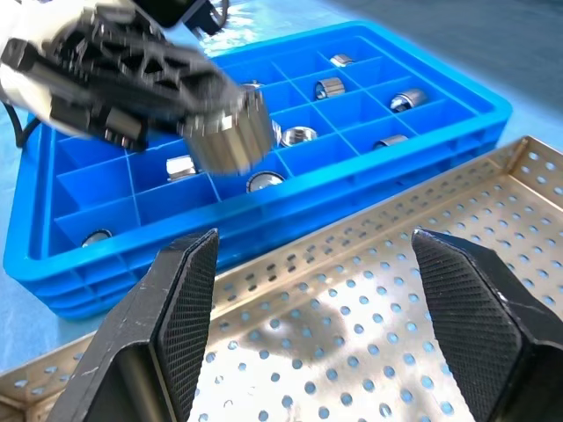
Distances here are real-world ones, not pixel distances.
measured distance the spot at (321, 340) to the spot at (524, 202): 18.6 cm
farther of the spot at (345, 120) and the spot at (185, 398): the spot at (345, 120)
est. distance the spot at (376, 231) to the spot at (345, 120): 13.0 cm
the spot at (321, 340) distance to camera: 19.5 cm
